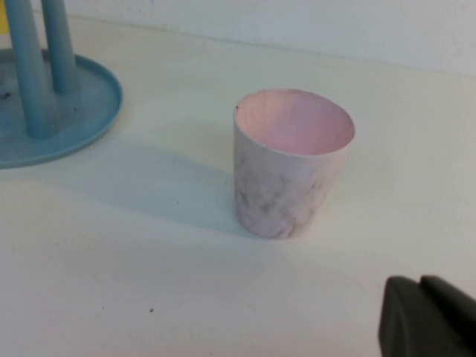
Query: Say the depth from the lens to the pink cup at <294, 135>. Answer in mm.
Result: About 350 millimetres.
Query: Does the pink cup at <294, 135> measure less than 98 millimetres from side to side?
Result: Yes.
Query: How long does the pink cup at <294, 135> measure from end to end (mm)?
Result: About 107 millimetres.
